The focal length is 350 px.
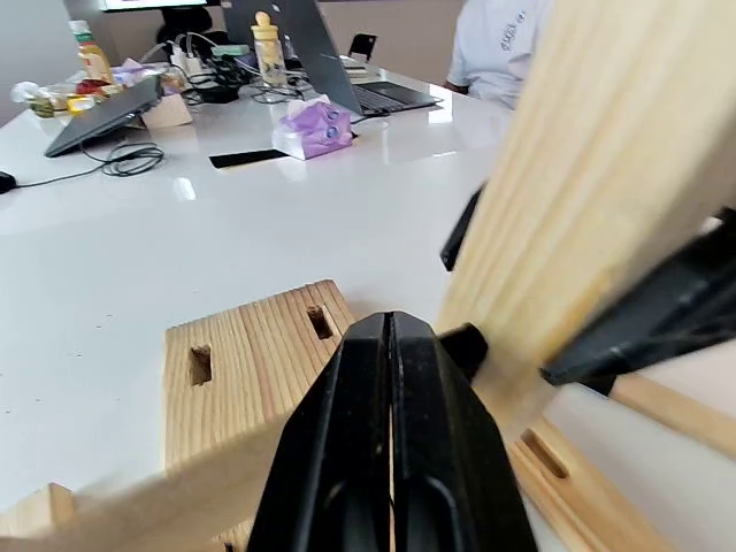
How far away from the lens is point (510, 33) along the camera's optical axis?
3.318 ft

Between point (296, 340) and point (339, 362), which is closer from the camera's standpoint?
point (339, 362)

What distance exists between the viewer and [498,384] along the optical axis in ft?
0.362

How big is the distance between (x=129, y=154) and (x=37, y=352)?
497mm

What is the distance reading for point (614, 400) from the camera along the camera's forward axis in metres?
0.241

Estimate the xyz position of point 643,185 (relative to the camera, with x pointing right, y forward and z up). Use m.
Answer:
(0.046, 0.062, 0.020)

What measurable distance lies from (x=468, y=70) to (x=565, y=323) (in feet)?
4.572

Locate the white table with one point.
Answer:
(229, 253)

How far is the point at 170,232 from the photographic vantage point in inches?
16.76

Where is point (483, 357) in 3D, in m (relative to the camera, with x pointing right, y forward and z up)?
(0.033, 0.112, -0.019)

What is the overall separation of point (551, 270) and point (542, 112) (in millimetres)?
34

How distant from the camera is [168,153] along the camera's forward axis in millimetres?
649

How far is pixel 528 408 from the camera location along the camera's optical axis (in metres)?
0.109

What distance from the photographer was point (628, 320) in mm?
75

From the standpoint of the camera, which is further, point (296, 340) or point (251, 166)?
point (251, 166)

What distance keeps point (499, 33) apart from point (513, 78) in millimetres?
133

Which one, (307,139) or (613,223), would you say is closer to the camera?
(613,223)

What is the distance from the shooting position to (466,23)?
1.157m
